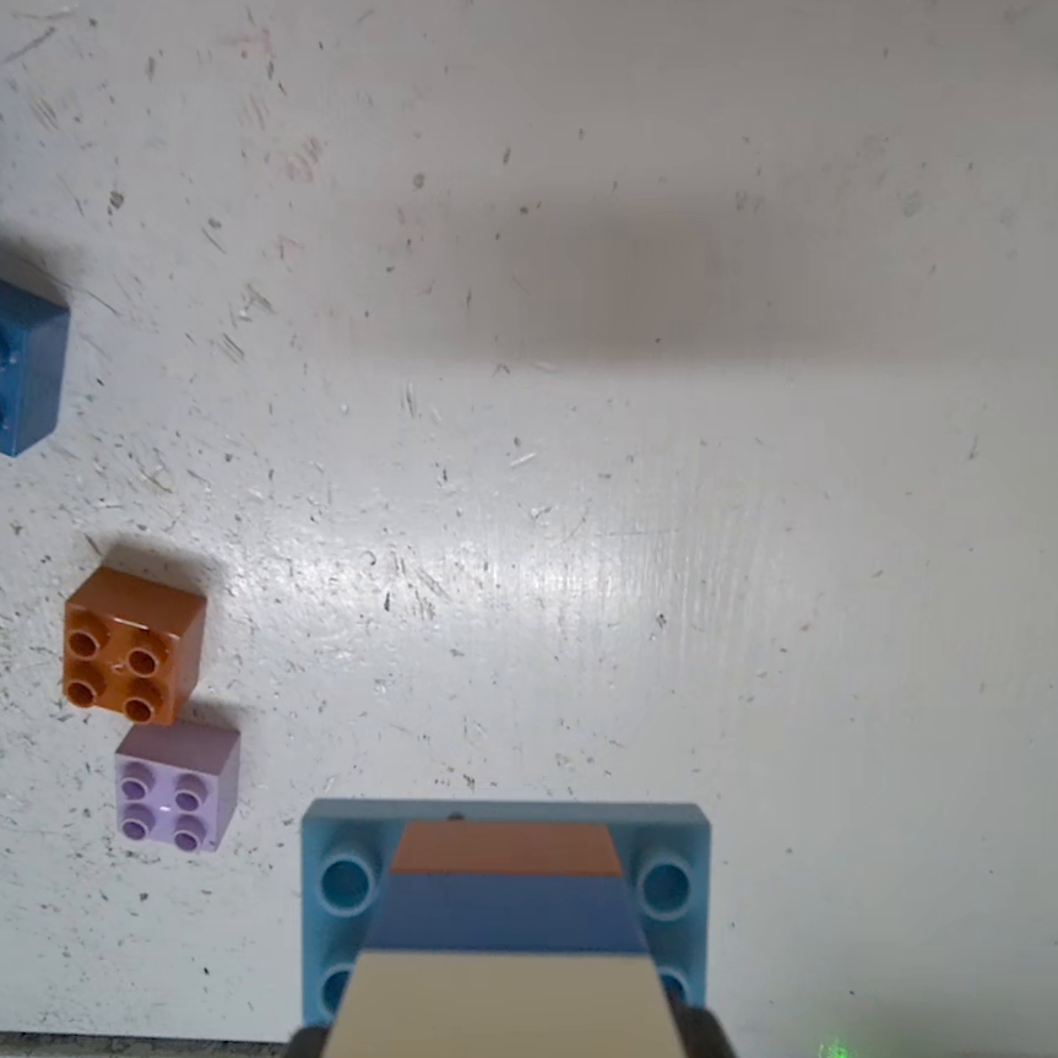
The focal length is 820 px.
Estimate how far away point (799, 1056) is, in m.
0.323
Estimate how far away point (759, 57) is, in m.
0.173
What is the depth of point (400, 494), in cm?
22.1
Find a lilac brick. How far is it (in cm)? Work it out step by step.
Location: (180, 763)
Opposite edges: (118, 787), (237, 787)
Size in the image = 237 - 118 = 119 px
Physical size ≈ 3.4 cm
Depth = focal length * physical size / size in the image = 820 * 3.4 / 119 = 23.4 cm
